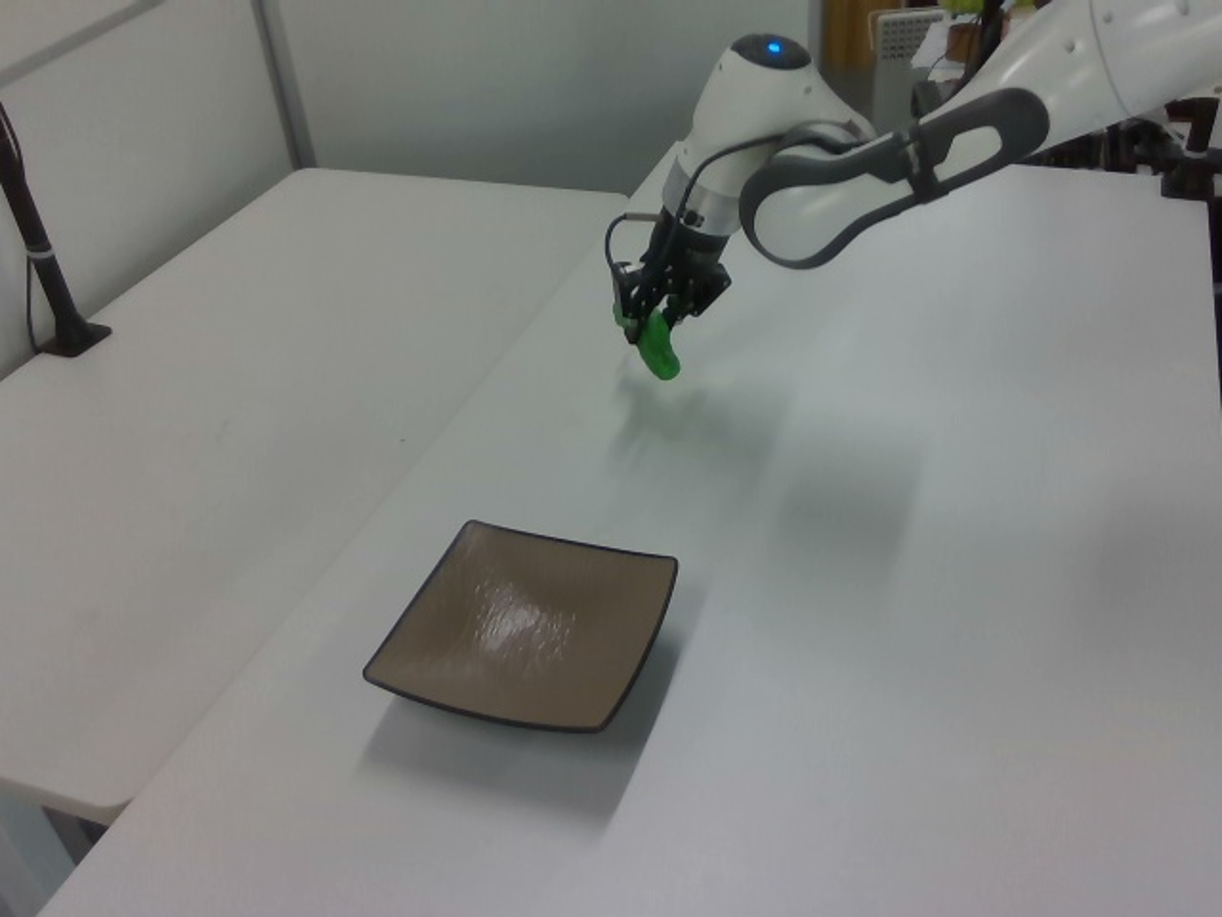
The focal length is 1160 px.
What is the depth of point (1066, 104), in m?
0.908
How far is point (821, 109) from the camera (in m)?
1.038
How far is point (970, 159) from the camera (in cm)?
92.9
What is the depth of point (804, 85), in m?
1.027
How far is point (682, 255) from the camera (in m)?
1.161
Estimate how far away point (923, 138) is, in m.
0.931
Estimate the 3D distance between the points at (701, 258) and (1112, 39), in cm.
42.2
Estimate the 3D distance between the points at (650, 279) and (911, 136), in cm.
34.4
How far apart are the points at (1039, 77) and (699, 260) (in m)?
0.372
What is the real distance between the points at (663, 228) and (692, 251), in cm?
3.7
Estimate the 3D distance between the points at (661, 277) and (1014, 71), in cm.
41.4
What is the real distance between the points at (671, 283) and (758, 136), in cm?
20.3
